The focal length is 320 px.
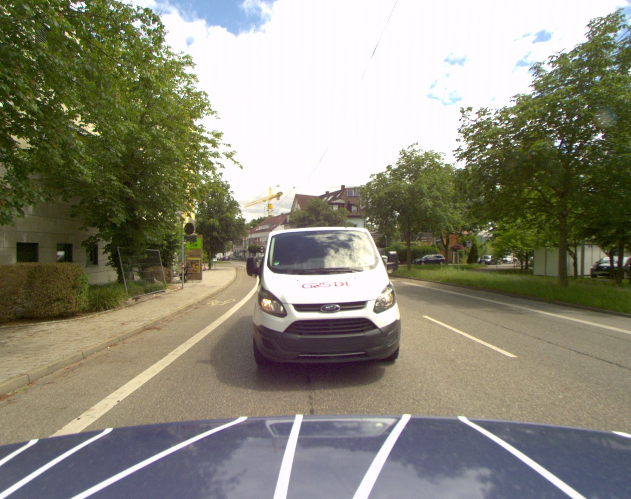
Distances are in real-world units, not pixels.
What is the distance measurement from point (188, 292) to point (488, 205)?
45.3 feet

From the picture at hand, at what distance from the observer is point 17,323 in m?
7.24

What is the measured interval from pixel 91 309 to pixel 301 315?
845 cm

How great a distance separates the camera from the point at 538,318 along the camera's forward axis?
8.38 m

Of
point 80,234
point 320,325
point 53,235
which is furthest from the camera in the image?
point 53,235

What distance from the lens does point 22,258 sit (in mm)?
9384

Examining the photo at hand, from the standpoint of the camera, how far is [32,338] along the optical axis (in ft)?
21.5

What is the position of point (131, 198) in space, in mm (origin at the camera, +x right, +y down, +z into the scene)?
(-5631, -1535, 9425)

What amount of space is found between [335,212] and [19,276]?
35.7 meters

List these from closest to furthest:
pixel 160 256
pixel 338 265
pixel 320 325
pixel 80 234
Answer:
pixel 320 325 < pixel 338 265 < pixel 80 234 < pixel 160 256

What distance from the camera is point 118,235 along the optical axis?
10609 millimetres

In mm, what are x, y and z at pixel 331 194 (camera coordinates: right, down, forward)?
(2770, -9988, 58661)

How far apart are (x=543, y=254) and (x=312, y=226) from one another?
2467 cm

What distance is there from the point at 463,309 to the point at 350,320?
273 inches

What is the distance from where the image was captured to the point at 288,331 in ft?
11.5

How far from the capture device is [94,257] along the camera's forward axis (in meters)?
12.8

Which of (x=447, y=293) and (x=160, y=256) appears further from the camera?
(x=160, y=256)

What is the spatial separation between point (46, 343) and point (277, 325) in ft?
18.9

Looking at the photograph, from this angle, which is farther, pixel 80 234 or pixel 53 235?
pixel 53 235

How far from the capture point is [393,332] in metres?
3.73

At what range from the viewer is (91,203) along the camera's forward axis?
396 inches

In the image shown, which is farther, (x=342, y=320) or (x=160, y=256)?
(x=160, y=256)

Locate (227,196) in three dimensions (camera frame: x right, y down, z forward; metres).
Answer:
(-9.37, -5.57, 33.15)
